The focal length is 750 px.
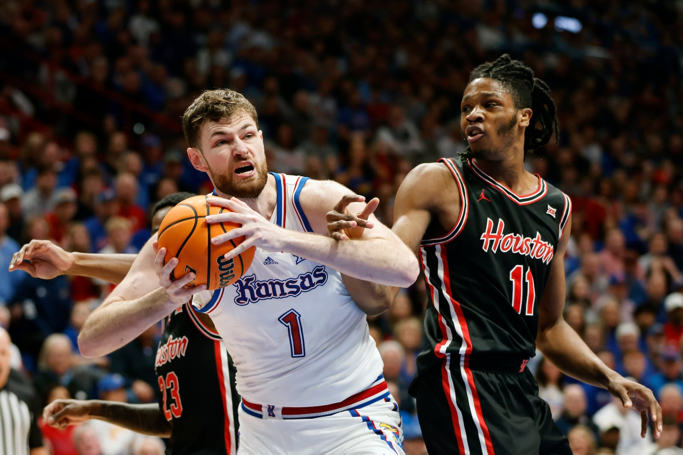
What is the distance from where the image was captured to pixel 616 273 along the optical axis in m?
11.2

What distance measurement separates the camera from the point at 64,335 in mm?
7887

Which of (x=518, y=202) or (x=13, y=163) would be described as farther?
(x=13, y=163)

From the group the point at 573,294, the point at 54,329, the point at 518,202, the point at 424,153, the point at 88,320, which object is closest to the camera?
the point at 88,320

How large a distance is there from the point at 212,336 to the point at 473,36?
13.1 meters

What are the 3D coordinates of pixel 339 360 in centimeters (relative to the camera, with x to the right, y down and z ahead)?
(-1, 62, 349)

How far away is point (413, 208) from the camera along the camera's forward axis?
3.76m

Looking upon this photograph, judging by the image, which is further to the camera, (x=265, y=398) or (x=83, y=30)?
(x=83, y=30)

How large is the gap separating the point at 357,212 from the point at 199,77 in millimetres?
9071

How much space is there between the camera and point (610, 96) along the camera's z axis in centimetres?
1623

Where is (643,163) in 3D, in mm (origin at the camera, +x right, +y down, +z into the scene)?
(5624, -1192, 13977)

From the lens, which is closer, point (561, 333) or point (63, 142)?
point (561, 333)

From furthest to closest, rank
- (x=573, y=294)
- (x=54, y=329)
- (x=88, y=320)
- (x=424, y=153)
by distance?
1. (x=424, y=153)
2. (x=573, y=294)
3. (x=54, y=329)
4. (x=88, y=320)

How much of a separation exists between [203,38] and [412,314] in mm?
6283

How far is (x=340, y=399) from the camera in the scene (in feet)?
11.3

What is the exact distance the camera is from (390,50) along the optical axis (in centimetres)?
1509

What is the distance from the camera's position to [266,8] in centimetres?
1409

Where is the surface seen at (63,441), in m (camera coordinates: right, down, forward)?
(-2.60, 2.00, 7.03)

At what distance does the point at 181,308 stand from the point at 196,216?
4.72 feet

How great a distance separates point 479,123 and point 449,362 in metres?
1.24

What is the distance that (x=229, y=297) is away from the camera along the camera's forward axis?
134 inches

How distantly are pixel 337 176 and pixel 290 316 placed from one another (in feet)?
25.2

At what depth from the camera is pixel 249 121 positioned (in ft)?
11.3
